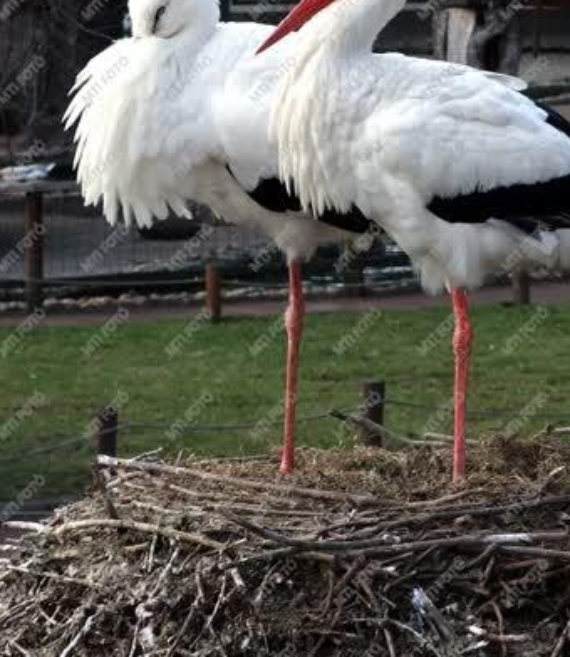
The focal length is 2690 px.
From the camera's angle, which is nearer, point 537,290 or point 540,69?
point 537,290

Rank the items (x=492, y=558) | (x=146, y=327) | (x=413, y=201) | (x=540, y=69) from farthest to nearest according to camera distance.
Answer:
(x=540, y=69) → (x=146, y=327) → (x=413, y=201) → (x=492, y=558)

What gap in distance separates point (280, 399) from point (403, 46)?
1262cm

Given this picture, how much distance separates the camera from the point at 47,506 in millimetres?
12314

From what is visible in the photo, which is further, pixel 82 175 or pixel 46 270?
pixel 46 270

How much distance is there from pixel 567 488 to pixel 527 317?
10.2 m

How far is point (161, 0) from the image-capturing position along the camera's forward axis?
28.0ft

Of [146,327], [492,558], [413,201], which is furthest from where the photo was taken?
[146,327]

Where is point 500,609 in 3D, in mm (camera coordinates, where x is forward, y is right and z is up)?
(5918, 474, -617)

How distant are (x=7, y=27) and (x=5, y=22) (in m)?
0.36

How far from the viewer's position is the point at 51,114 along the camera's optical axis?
73.2ft

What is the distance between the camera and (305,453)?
7.54 m

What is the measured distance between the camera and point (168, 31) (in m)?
8.63

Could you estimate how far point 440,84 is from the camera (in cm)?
779

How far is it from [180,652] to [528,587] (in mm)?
786

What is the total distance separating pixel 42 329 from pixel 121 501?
1038 centimetres

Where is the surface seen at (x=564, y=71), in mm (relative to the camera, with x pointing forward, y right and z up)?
(26045, 2718, 2506)

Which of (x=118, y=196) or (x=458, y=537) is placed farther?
(x=118, y=196)

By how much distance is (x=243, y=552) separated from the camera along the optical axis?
6046 millimetres

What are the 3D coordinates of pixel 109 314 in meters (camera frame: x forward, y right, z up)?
(17.51, -1.14, 0.09)

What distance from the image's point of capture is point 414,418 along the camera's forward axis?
548 inches

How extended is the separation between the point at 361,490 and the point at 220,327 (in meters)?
10.1

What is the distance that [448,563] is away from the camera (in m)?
6.07
